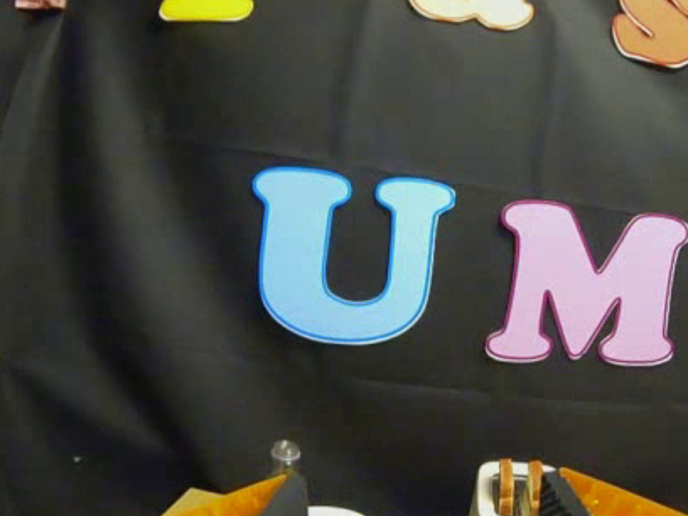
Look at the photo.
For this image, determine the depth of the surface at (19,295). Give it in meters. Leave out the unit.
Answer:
0.858
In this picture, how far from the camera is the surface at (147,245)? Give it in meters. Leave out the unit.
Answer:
0.875
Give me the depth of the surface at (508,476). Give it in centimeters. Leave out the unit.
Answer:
59.2
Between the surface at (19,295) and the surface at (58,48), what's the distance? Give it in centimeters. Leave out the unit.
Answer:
53.4
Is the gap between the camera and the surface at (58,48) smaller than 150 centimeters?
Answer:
yes
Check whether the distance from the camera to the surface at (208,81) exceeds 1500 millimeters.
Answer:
no
